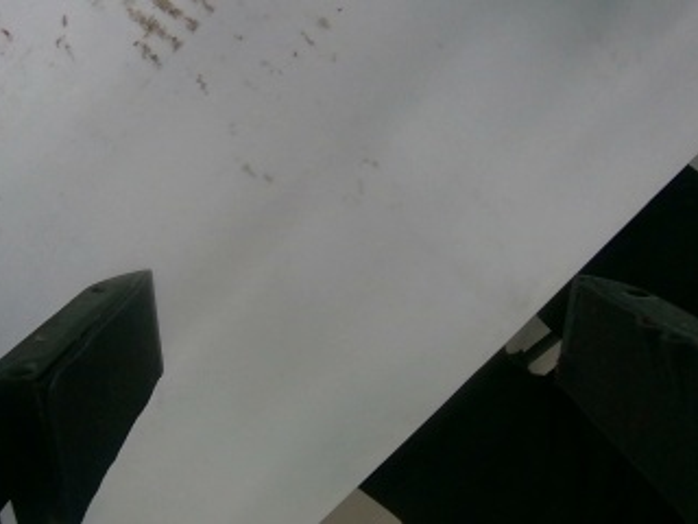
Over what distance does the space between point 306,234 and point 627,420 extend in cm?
17.4

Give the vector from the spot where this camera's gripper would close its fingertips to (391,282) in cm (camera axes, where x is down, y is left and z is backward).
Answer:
(0.3, -2.1, -13.5)

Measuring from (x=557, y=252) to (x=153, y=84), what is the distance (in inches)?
8.71

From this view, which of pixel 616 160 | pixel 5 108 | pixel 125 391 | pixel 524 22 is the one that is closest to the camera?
pixel 125 391

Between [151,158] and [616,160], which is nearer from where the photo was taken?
[151,158]

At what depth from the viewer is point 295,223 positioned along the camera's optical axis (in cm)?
23.5

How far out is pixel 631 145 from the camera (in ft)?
0.850

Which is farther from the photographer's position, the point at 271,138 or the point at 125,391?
the point at 271,138

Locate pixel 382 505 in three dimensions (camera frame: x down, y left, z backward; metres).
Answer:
(0.211, -0.028, -0.412)

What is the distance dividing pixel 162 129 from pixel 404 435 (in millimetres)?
204

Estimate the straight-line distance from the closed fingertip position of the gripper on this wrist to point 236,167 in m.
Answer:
0.134

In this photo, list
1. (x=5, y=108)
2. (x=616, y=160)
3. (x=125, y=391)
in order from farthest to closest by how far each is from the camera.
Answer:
(x=616, y=160) → (x=5, y=108) → (x=125, y=391)

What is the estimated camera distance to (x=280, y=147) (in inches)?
8.92

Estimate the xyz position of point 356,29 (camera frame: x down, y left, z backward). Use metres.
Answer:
(-0.109, -0.003, -0.223)

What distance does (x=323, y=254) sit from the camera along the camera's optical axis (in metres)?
0.240

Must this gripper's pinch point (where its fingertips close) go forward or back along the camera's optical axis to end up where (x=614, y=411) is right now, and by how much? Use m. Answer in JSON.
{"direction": "back", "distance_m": 0.030}

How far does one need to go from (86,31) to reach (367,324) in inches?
7.58

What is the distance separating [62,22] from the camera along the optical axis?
0.199 m

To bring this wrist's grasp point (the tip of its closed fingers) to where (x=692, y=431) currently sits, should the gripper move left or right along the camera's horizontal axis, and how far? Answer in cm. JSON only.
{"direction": "right", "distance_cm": 4.8}

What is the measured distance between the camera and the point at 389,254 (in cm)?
24.6

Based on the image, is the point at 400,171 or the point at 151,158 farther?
the point at 400,171

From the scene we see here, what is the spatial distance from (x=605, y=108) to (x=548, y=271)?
88mm

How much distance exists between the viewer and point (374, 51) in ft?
0.743

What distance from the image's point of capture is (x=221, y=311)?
236 millimetres

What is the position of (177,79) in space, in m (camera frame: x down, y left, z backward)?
(-0.084, 0.079, -0.212)

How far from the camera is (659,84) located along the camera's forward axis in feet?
0.839

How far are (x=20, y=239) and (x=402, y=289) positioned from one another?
0.622 ft
